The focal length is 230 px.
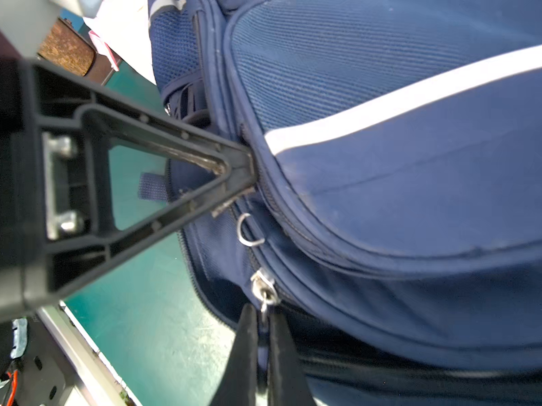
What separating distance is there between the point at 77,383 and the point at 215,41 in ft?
0.99

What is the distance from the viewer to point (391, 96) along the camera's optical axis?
96 millimetres

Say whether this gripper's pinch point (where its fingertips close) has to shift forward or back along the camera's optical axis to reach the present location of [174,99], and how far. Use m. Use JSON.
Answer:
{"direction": "forward", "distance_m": 0.033}

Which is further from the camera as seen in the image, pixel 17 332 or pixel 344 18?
pixel 17 332

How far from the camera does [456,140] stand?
0.09 m

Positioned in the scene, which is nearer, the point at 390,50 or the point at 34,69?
the point at 34,69

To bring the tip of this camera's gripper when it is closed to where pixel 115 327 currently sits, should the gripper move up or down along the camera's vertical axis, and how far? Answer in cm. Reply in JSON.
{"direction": "down", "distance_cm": 6.5}

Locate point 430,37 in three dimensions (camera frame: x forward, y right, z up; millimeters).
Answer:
(102, 67, 66)

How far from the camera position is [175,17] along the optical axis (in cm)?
13.3

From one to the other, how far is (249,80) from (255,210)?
0.06 meters

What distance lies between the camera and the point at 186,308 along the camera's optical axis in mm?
201

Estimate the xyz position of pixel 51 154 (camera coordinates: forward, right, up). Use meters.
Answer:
(0.065, -0.069, 0.014)

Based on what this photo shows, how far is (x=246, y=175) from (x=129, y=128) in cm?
4.8

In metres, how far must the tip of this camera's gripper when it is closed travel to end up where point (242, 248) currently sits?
0.03

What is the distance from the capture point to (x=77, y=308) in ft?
0.75

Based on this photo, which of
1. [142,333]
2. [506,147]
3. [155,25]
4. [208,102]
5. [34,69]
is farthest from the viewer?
[142,333]

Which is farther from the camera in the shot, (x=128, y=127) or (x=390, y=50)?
(x=390, y=50)

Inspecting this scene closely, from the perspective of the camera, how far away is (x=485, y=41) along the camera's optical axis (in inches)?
3.85

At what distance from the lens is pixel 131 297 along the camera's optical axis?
0.711 feet

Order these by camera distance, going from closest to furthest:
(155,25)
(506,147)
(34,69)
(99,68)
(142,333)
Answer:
(34,69), (506,147), (155,25), (142,333), (99,68)

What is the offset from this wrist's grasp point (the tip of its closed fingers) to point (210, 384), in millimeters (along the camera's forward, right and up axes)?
(85, -45, -86)

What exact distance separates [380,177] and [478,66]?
57mm

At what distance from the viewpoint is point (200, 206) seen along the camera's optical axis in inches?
3.59

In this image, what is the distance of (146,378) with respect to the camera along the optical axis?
19.4cm

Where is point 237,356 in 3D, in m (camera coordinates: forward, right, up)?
(0.069, -0.011, -0.043)

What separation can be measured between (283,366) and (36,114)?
0.330ft
